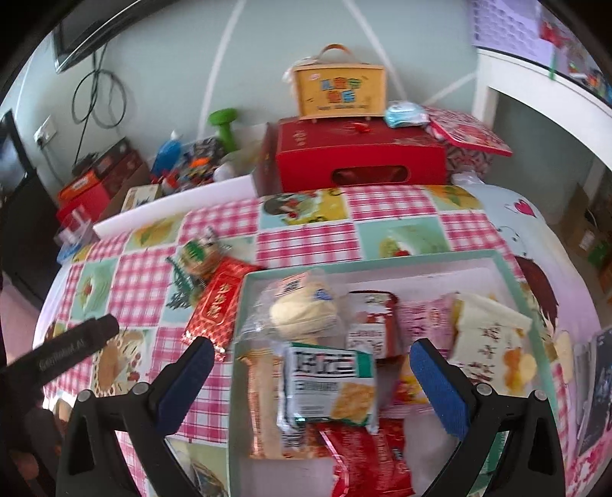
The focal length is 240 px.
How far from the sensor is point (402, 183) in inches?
16.08

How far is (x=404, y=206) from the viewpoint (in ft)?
0.998

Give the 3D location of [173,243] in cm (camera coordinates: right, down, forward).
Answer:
(-20.5, -3.9, 30.8)

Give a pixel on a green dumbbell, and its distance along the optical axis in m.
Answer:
(223,122), 0.473 m

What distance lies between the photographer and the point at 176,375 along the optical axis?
0.071m

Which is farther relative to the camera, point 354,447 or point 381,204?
point 381,204

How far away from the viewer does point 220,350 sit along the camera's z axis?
214 millimetres

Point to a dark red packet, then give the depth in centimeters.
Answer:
[370,321], 19.2 centimeters

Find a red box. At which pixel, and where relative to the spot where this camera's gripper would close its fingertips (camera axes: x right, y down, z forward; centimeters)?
(359, 160), offset (8.8, -23.3, 25.8)

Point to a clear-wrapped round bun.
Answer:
(298, 310)

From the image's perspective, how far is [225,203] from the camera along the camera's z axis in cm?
35.1

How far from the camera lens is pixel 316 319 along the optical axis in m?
0.175

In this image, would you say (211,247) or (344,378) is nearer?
(344,378)

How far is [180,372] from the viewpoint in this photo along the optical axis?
0.241 feet

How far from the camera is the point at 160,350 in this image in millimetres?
220

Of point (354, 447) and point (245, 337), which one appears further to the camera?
point (245, 337)

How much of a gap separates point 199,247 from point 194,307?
0.075 m

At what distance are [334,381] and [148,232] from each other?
36.8 centimetres

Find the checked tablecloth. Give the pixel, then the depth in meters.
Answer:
(306, 236), 0.293 meters

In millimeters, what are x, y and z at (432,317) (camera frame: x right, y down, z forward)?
(98, 38, 168)

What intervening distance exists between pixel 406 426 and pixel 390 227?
229 mm

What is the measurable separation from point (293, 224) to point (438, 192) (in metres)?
0.234

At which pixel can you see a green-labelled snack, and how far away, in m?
[199,257], 0.264 m
